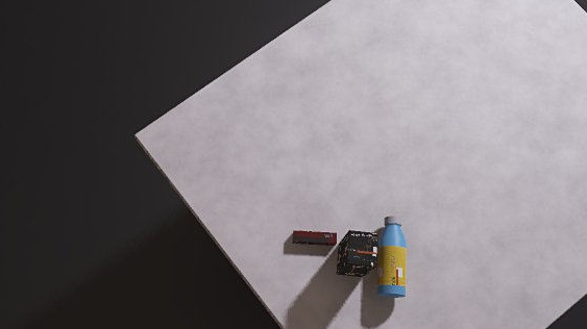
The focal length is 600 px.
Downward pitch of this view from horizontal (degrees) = 69
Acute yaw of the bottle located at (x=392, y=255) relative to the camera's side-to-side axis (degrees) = 87
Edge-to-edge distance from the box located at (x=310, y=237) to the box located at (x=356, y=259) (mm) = 6
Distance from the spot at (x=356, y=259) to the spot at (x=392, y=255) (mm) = 99
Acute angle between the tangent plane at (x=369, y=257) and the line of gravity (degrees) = 90
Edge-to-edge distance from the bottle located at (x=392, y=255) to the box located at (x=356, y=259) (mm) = 20
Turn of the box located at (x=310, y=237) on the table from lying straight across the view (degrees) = 2
